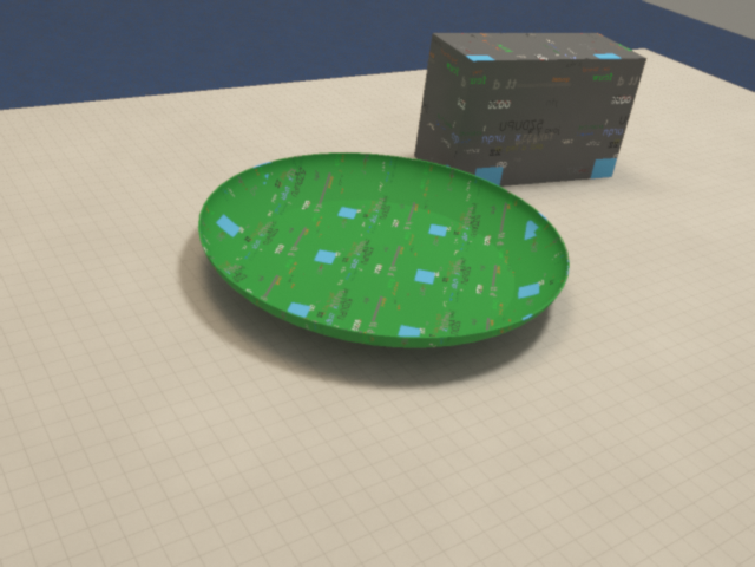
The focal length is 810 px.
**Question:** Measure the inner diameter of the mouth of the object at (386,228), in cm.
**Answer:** 18.2

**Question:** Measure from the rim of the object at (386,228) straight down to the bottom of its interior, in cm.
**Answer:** 2.0

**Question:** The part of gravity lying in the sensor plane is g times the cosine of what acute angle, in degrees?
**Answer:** 32

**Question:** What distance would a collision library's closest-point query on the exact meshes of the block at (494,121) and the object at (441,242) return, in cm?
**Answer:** 1.4

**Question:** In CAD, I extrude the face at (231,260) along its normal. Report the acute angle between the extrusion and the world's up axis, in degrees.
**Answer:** 31

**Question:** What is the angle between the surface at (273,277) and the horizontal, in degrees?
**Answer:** 0

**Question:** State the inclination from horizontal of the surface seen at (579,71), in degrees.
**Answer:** 90

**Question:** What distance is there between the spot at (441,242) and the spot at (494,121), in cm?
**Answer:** 9.6

